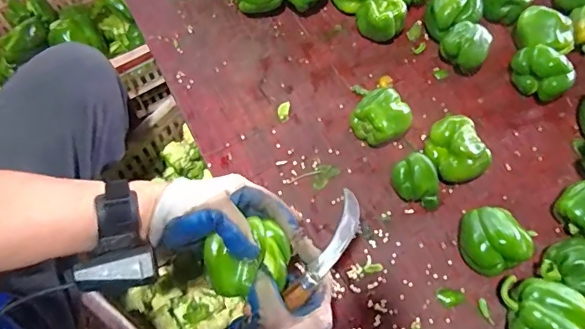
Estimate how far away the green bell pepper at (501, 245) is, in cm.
55.4
